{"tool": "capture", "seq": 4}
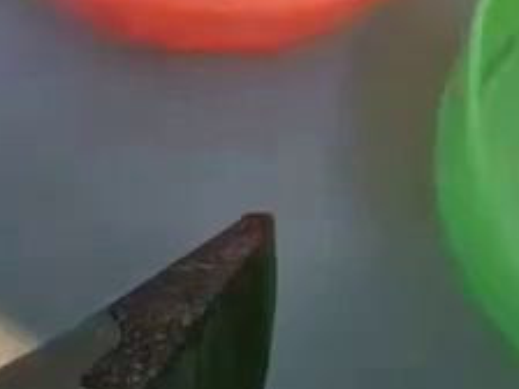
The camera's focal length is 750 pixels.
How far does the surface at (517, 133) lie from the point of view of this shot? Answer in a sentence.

The surface at (517, 133) lies at roughly 156 mm from the camera.

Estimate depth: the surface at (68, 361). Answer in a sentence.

Along the camera's viewing axis, the surface at (68, 361) is 68 mm out.

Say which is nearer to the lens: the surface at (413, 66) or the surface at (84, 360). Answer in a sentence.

Of the surface at (413, 66) and the surface at (84, 360), nearest the camera position is the surface at (84, 360).

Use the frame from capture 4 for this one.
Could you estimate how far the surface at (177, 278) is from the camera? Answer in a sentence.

From the lens, the surface at (177, 278) is about 85 mm away.

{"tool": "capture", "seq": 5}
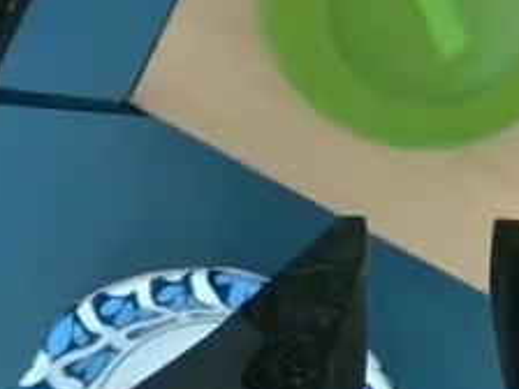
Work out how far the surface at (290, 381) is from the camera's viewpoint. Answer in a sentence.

The distance from the camera to the surface at (290, 381) is 63 mm.

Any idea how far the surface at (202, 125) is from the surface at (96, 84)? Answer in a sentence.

The Euclidean distance from the surface at (202, 125) to the surface at (96, 84) measures 79 mm.

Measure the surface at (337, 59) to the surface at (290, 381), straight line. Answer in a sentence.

From the surface at (337, 59) to the surface at (290, 381) it is 240 mm.

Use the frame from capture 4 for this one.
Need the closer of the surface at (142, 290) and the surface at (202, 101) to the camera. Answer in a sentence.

Depth-wise, of the surface at (142, 290) and the surface at (202, 101), the nearer is the surface at (142, 290).

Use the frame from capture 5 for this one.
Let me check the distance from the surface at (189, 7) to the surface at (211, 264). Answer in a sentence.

The actual distance between the surface at (189, 7) and the surface at (211, 264) is close to 120 mm.

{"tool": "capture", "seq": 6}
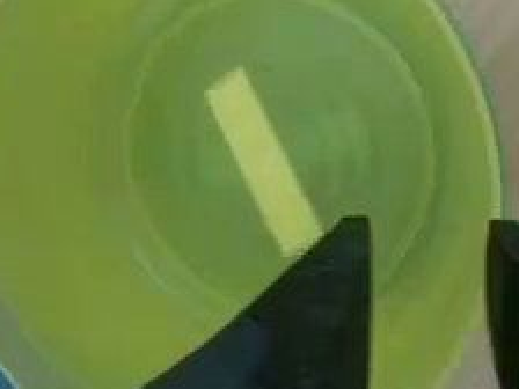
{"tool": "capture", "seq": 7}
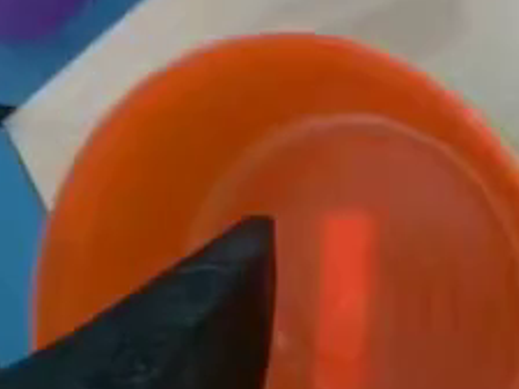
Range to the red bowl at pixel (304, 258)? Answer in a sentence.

The depth at the red bowl at pixel (304, 258) is 192 mm.

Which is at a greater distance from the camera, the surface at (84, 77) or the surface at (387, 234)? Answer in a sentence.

Of the surface at (84, 77) and the surface at (387, 234), the one with the larger depth is the surface at (84, 77).

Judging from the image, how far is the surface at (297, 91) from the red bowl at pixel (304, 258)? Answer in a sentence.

The surface at (297, 91) and the red bowl at pixel (304, 258) are 43 mm apart.

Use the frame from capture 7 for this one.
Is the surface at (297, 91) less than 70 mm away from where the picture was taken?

No

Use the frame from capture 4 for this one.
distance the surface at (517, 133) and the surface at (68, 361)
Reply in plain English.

Straight-line distance, the surface at (517, 133) to the surface at (68, 361): 117 mm.

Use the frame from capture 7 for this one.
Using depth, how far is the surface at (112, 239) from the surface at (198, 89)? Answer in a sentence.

In the real scene, the surface at (112, 239) and the surface at (198, 89) are separated by 43 mm, point to point.

